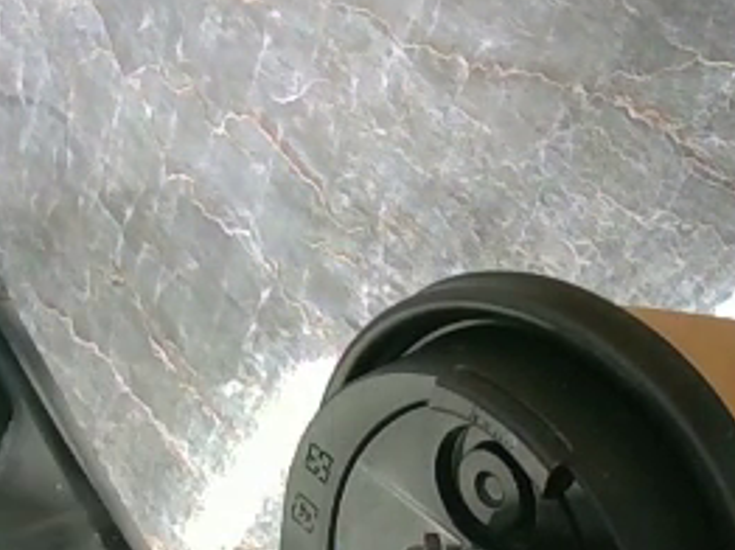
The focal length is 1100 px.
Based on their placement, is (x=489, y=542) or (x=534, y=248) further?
(x=534, y=248)

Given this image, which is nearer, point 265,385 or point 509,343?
point 509,343

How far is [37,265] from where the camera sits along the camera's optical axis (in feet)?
1.460

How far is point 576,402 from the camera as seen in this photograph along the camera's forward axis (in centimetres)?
13.5

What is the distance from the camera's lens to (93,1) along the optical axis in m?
0.402

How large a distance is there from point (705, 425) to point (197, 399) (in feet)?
0.864

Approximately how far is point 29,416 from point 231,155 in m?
0.168

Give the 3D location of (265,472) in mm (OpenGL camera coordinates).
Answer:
(-33, -63, -350)

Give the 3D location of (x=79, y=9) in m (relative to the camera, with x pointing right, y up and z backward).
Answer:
(-0.100, 0.092, -0.410)

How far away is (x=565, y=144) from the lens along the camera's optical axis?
260mm

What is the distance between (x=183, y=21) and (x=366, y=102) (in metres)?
0.088

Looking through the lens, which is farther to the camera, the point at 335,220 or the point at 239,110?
the point at 239,110

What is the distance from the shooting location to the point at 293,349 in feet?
1.104

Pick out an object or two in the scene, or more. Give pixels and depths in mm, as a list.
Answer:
- takeout coffee (694, 464): 129 mm

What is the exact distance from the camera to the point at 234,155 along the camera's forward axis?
351mm

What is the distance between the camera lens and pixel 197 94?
36.3 centimetres

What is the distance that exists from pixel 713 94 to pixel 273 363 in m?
0.165

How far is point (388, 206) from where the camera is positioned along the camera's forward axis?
0.303m
